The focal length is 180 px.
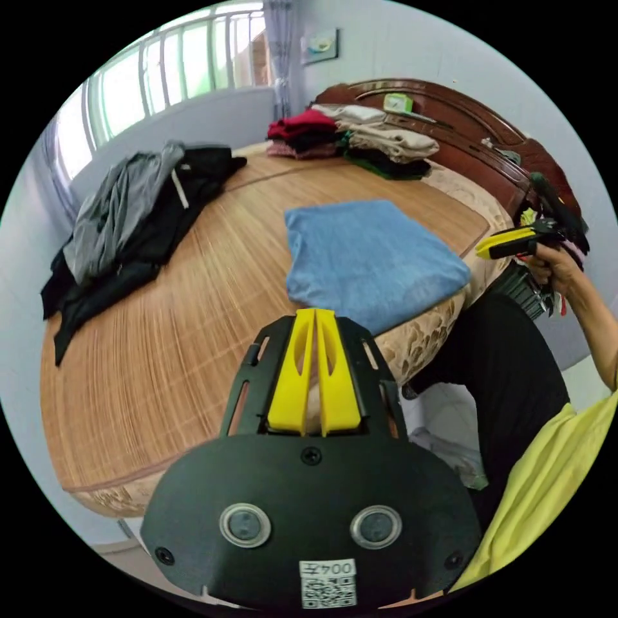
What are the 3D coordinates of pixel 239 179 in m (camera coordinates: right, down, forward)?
(-0.355, -0.683, 0.726)

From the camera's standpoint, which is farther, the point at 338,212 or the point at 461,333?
the point at 338,212

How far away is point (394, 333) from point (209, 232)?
0.60m

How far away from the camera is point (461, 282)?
0.34 meters

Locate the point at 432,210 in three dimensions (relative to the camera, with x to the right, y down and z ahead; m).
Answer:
(0.503, -0.431, 0.575)

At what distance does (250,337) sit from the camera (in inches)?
12.66

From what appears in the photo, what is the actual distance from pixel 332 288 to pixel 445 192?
1.02 meters

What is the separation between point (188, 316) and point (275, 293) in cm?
20.0

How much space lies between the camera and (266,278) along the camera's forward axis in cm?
39.2

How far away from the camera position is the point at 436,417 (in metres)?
0.76

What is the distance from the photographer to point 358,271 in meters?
0.36

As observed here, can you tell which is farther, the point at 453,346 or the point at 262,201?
the point at 262,201

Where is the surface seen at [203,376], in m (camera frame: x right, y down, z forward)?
(-0.190, 0.109, 0.281)

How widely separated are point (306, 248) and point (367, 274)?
0.15 m

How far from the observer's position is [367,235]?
0.43 m

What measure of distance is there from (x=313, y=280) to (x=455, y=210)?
2.673ft

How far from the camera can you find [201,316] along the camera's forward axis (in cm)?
34.6

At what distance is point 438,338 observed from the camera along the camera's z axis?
366 millimetres

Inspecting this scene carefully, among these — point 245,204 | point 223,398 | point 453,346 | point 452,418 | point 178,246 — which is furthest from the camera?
point 452,418

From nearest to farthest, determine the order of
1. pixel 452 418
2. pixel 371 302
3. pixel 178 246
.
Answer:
1. pixel 371 302
2. pixel 178 246
3. pixel 452 418

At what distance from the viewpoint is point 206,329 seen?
0.33 meters

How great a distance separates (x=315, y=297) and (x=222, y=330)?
191mm

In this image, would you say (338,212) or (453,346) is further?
(338,212)
